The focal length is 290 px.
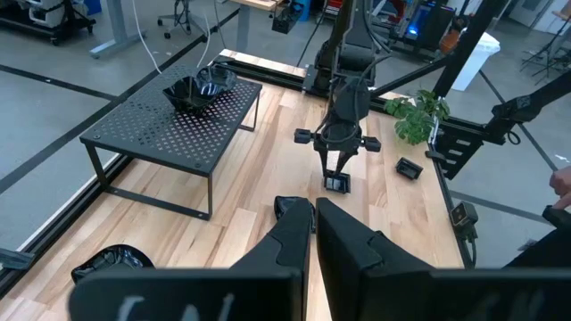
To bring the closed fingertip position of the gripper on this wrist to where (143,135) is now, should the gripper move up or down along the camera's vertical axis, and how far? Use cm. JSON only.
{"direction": "up", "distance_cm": 6.6}

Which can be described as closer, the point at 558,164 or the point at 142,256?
the point at 142,256

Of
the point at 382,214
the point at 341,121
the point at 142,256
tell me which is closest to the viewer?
the point at 142,256

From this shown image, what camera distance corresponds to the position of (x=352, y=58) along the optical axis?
1.774 feet

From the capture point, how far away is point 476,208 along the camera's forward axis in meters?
2.029

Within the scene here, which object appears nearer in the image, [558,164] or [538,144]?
[558,164]

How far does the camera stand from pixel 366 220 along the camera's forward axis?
613mm

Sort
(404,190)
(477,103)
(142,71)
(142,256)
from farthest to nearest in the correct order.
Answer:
(477,103) > (142,71) > (404,190) > (142,256)

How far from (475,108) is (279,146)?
3157 millimetres

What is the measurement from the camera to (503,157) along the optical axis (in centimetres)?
258.4

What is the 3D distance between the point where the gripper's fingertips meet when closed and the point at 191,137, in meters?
0.430

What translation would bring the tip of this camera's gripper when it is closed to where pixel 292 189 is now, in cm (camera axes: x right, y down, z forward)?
(0.0, 3.9, 52.9)

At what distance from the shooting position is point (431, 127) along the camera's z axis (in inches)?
32.63

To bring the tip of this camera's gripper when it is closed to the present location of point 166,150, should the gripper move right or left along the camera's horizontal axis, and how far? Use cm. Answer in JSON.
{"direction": "left", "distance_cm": 20.5}

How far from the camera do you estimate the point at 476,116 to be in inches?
115.92

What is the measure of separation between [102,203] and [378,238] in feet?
1.907

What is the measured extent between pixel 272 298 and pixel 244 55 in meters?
1.137

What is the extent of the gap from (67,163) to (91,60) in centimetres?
130.7

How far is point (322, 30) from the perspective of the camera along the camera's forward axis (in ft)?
13.406

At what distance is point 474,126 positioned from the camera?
0.979 m

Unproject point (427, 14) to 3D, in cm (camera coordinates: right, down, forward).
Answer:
(178.0, -188.7, 363.5)

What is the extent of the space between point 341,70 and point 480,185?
7.234ft

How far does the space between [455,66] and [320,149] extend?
1.757 ft

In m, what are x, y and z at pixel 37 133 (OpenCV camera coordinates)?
(-1.534, -0.183, 1.752)

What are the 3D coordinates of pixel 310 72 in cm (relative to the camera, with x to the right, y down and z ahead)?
(8.2, -32.0, 102.2)

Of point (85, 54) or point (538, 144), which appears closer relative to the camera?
point (85, 54)

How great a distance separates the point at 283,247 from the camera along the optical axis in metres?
0.067
